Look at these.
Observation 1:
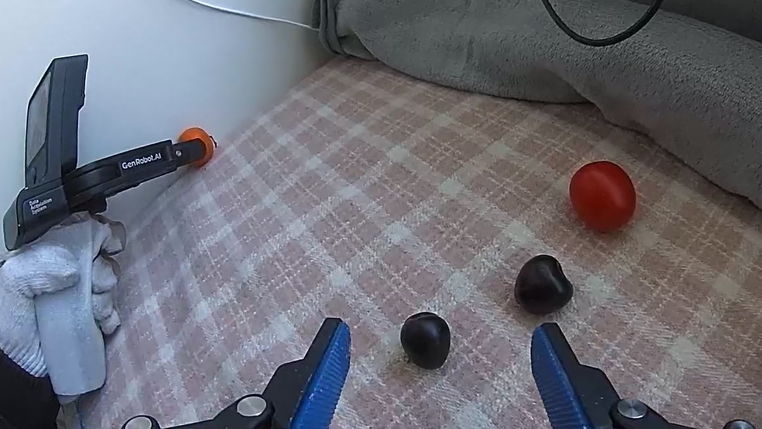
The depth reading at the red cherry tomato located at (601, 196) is 167 millimetres.
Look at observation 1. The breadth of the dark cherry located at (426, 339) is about 20 millimetres.
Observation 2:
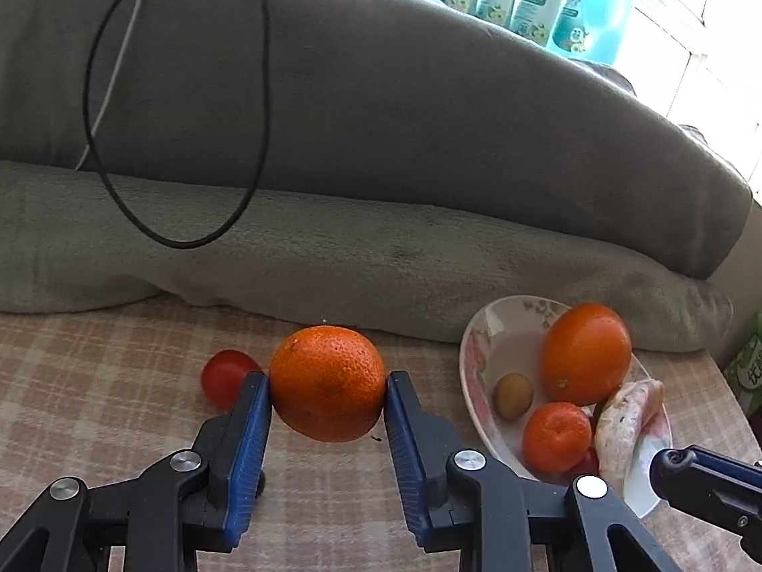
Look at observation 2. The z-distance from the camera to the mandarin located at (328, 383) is 107 millimetres.
